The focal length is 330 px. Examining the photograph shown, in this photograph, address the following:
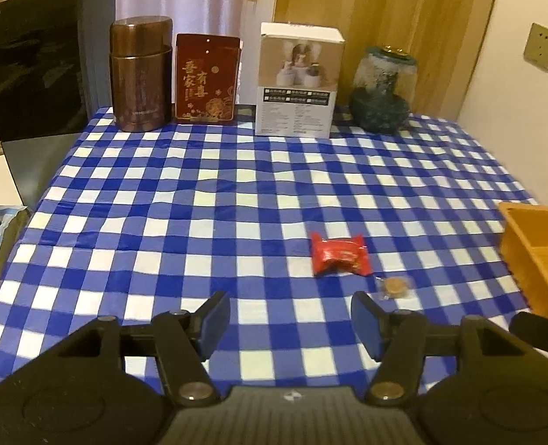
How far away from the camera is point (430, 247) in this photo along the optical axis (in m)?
0.390

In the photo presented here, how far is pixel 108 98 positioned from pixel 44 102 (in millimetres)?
193

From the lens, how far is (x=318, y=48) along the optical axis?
45.7 centimetres

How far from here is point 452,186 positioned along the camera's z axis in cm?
50.6

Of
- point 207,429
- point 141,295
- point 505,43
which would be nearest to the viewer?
point 207,429

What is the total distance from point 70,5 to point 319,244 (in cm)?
70.9

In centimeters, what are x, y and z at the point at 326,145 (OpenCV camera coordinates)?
(9.1, -13.5, 55.3)

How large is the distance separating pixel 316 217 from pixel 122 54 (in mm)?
406

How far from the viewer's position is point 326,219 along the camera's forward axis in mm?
415

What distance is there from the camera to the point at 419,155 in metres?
0.570

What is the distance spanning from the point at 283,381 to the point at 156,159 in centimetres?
37.0

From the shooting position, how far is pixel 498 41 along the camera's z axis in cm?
54.0

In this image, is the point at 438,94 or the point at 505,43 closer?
the point at 505,43

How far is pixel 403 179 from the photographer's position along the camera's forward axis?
0.503 m

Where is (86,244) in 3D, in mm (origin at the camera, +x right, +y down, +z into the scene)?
(-218, 26, 335)

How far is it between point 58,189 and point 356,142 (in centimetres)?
50.5

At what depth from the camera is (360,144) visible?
1.877 feet

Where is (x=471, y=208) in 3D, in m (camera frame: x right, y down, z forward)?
(0.320, -0.021, 0.462)

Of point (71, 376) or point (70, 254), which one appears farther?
point (70, 254)

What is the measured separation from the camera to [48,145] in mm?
698

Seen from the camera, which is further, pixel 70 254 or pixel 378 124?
pixel 378 124

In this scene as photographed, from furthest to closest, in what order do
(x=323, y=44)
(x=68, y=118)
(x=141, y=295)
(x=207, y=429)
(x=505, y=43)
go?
(x=68, y=118), (x=505, y=43), (x=323, y=44), (x=141, y=295), (x=207, y=429)

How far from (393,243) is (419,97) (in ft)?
1.608
